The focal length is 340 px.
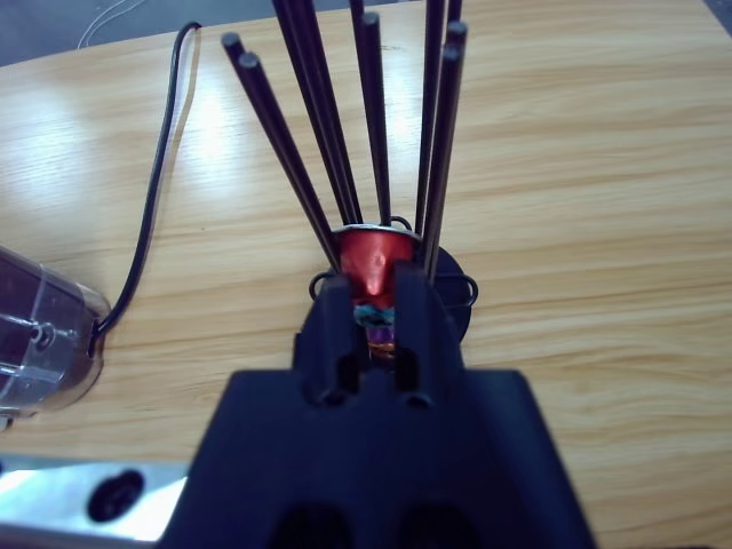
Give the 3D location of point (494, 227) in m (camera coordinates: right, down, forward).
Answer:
(0.095, -0.051, 0.271)

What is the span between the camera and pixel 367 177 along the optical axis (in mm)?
294

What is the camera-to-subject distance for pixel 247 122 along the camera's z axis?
32.5 centimetres

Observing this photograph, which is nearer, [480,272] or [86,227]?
[480,272]

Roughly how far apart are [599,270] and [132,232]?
0.377 m

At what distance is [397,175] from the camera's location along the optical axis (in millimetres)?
294

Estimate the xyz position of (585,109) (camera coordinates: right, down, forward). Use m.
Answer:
(0.192, -0.166, 0.308)

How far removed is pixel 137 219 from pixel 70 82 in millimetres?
232

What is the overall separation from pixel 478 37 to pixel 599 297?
0.962 feet

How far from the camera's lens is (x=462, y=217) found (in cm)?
27.6

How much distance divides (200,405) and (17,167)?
32.4 cm

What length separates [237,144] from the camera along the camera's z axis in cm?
31.6

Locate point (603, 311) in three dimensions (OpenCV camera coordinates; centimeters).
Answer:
(16.3, 1.5, 24.2)

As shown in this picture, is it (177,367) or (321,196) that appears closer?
(177,367)

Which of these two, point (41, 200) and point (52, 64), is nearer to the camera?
point (41, 200)

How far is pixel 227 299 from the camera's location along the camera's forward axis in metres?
0.262

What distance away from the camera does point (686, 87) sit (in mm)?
313

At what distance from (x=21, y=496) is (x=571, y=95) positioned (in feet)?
1.775

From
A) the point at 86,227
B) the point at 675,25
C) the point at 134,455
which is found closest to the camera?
the point at 134,455

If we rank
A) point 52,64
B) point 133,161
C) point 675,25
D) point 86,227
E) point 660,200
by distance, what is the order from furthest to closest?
point 52,64, point 675,25, point 133,161, point 86,227, point 660,200

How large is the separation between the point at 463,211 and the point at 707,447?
0.226 m

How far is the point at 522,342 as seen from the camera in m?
0.237

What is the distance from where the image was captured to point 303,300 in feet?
0.848
